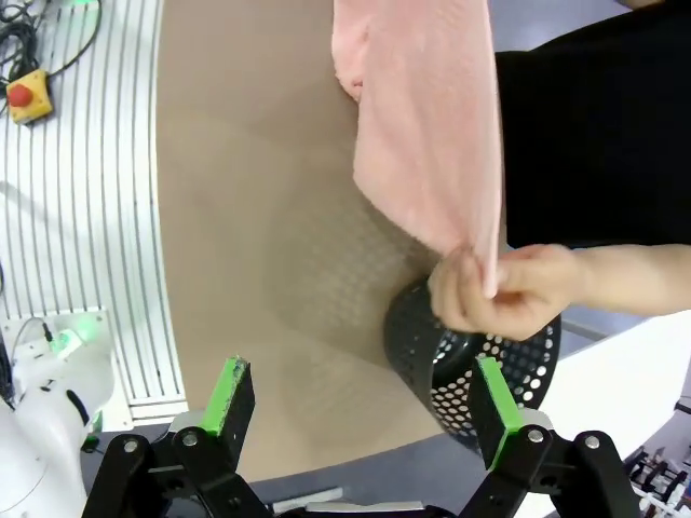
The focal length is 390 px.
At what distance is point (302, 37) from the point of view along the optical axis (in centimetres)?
52.8

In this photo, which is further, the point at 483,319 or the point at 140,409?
the point at 140,409

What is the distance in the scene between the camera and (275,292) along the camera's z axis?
22.48 inches

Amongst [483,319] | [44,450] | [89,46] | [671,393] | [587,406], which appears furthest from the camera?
[671,393]

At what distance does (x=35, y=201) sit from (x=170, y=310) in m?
0.36

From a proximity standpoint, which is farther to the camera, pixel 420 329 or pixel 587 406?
pixel 587 406

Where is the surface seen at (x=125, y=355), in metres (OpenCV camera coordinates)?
(-0.409, 0.166, 0.630)

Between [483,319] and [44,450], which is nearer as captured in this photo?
[483,319]

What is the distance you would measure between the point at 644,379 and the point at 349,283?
117.6 centimetres

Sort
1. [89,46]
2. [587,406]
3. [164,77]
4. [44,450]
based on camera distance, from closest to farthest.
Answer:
[44,450]
[164,77]
[89,46]
[587,406]

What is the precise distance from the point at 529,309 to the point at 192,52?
1.774 feet

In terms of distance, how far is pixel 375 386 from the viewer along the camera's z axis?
65.2 cm

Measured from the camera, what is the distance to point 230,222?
21.06 inches

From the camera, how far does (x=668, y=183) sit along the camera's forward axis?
0.39 metres

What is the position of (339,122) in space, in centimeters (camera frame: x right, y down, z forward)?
(-1.1, -21.8, 56.8)

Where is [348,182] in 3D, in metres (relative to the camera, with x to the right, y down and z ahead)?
(0.002, -0.126, 0.585)

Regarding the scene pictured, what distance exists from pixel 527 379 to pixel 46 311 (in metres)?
0.85

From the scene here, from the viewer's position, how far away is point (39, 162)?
20.92 inches

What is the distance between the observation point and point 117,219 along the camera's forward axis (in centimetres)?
59.9

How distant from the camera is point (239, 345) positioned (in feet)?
1.85

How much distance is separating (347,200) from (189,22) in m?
0.37

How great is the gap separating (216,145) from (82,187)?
0.29 m

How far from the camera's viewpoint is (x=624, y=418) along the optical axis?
103.1 centimetres
